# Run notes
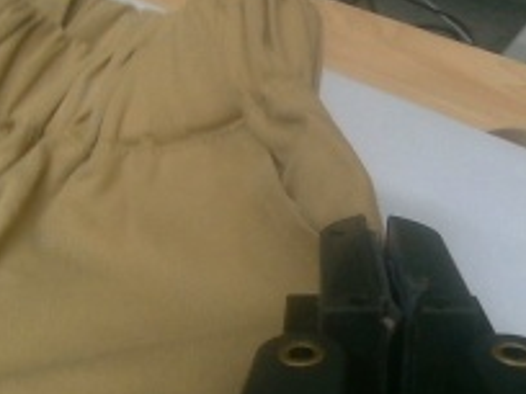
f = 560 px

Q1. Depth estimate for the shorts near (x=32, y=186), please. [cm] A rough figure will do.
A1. around 26 cm

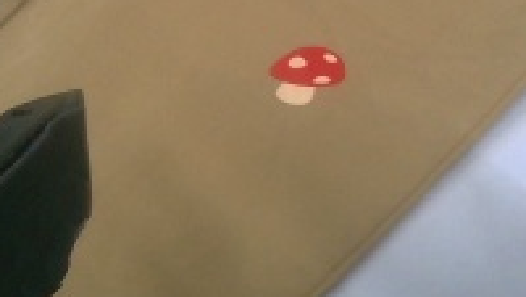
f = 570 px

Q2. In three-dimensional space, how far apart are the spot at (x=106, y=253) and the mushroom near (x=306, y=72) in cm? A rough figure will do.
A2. around 8 cm

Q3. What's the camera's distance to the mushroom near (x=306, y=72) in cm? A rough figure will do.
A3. around 18 cm

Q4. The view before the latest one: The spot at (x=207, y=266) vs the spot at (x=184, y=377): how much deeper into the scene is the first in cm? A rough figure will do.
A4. around 3 cm

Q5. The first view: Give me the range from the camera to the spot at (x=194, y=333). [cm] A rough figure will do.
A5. around 20 cm

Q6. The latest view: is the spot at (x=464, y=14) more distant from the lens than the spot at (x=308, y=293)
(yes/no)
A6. yes

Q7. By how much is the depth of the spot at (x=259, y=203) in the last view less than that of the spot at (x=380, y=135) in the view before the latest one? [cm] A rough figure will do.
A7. 11 cm

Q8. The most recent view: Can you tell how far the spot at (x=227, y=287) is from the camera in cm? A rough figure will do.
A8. around 15 cm

